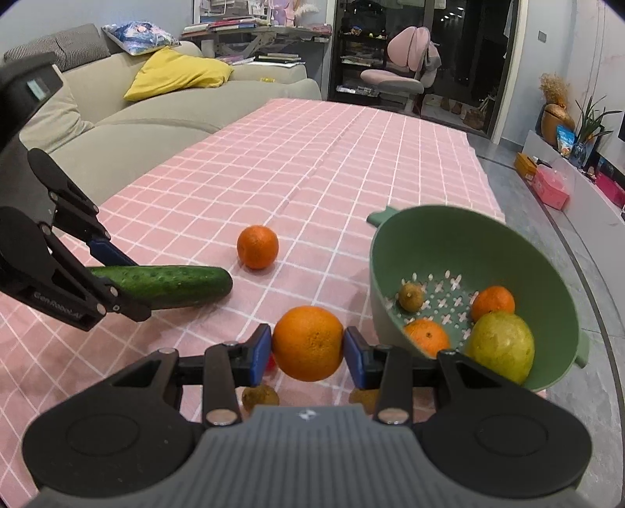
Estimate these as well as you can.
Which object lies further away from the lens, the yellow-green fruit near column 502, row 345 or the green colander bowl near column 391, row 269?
The green colander bowl.
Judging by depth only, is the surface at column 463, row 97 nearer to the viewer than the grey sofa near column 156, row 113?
No.
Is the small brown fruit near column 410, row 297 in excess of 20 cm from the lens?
Yes.
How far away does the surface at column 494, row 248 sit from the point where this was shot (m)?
0.257 m.
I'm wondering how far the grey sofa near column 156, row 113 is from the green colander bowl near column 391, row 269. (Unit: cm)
86.9 cm.
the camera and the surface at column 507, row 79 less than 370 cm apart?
Yes.
